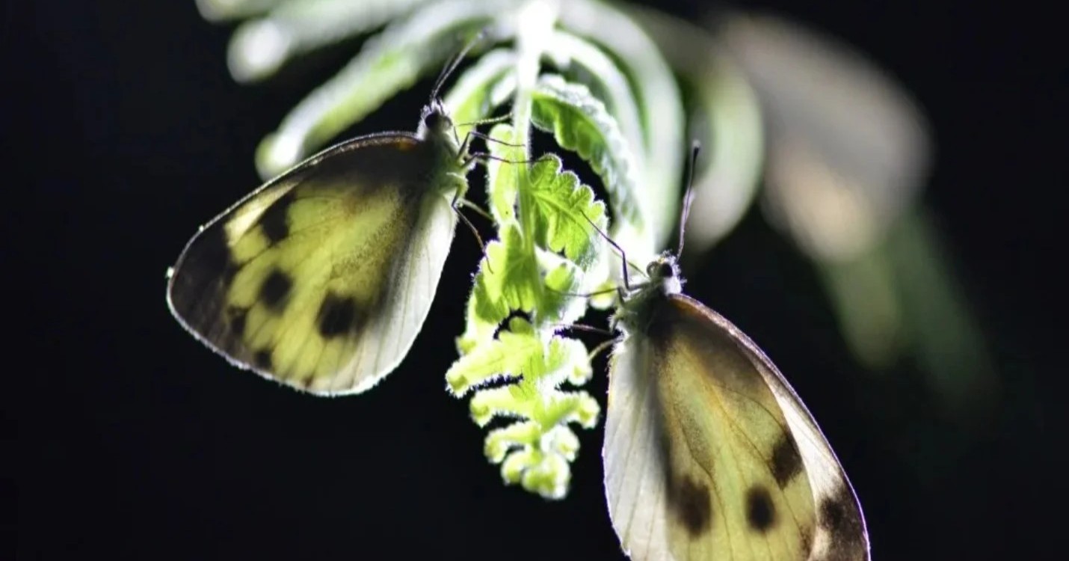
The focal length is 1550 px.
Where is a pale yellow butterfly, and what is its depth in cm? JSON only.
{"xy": [330, 258], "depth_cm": 13.7}
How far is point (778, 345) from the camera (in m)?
0.185
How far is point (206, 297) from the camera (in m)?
0.135
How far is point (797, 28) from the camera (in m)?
0.169
